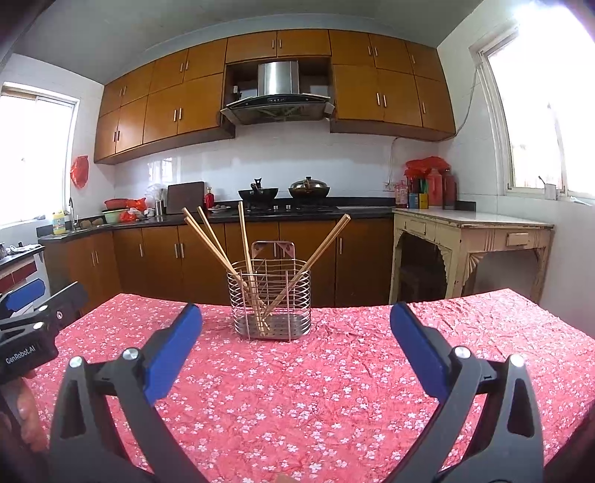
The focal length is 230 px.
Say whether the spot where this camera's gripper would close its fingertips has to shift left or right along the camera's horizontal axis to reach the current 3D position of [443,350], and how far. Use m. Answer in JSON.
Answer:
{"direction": "right", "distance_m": 0.055}

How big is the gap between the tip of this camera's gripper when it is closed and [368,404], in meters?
0.209

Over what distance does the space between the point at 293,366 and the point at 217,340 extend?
5.93 inches

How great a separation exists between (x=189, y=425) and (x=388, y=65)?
7.327 ft

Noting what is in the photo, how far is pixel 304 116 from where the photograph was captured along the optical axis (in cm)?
170.8

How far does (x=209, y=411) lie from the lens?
209mm

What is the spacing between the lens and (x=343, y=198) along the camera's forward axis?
1.930 metres

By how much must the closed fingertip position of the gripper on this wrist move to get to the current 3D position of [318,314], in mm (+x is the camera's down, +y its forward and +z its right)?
(116, 334, 45)

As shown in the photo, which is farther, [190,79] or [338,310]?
[190,79]

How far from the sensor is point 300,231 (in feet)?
4.757

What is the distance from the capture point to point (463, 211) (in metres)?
1.240

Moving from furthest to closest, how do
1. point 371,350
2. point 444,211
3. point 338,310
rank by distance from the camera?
point 444,211
point 338,310
point 371,350

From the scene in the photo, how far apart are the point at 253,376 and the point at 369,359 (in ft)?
0.586

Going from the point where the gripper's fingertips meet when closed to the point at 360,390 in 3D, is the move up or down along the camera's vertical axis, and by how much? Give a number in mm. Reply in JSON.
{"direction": "down", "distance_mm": 159}

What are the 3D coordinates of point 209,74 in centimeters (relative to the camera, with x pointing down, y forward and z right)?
(-139.0, 141.5, -72.5)

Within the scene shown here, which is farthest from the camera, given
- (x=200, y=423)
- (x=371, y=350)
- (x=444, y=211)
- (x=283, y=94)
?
(x=283, y=94)

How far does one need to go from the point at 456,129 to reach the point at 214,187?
223.6cm

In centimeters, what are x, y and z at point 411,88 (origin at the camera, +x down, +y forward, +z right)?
(-126.4, 138.9, 94.8)

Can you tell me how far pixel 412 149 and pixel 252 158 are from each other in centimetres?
148.5

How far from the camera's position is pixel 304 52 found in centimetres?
136.8

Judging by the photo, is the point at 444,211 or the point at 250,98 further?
the point at 250,98

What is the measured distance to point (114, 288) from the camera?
4.849ft

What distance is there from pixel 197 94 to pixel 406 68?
1.762 metres

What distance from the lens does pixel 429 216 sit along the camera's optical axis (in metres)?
0.885

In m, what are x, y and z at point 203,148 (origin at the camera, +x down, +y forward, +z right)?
(-0.878, 1.891, -0.875)

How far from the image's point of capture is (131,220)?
66.94 inches

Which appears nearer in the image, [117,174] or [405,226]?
[405,226]
